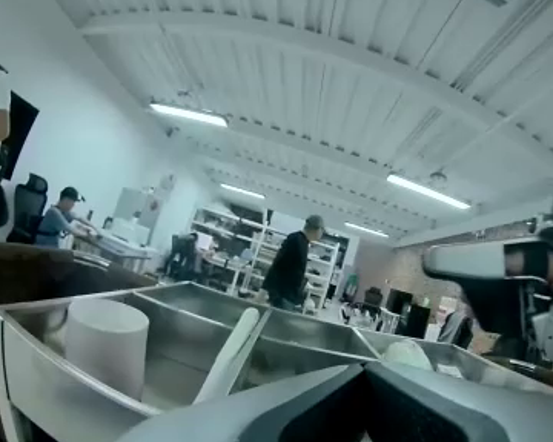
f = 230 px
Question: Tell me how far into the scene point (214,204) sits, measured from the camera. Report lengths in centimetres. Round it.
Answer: Approximately 484 centimetres

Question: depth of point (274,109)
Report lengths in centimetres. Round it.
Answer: Approximately 288 centimetres

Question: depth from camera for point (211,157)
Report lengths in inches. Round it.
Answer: Approximately 183 inches

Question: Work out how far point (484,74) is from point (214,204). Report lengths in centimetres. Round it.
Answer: Approximately 467 centimetres

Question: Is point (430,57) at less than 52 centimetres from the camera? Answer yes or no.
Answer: No

